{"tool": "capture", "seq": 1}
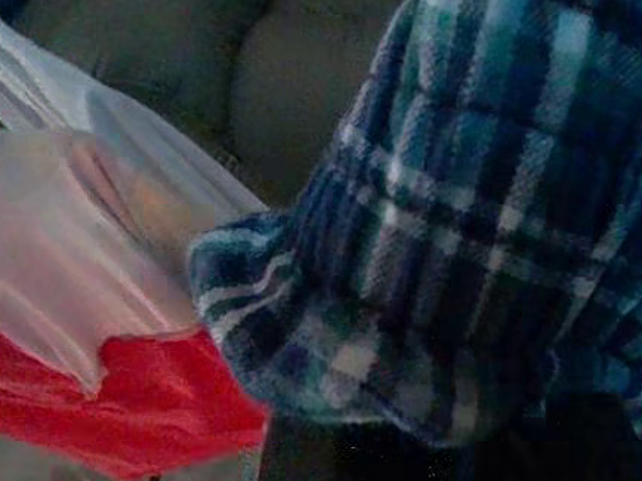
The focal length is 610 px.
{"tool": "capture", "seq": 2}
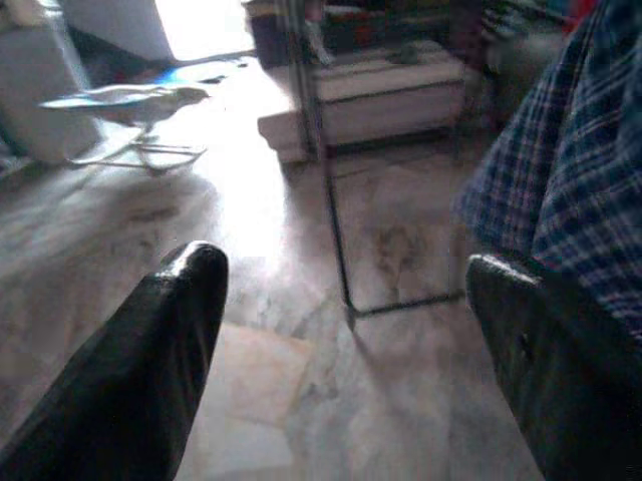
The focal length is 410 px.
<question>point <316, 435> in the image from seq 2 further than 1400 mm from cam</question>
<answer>No</answer>
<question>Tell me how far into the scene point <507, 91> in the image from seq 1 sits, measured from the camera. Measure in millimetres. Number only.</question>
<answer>58</answer>
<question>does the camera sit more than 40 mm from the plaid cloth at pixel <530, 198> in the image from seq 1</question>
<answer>Yes</answer>
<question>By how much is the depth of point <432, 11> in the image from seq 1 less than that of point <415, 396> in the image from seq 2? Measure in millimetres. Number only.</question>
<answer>714</answer>
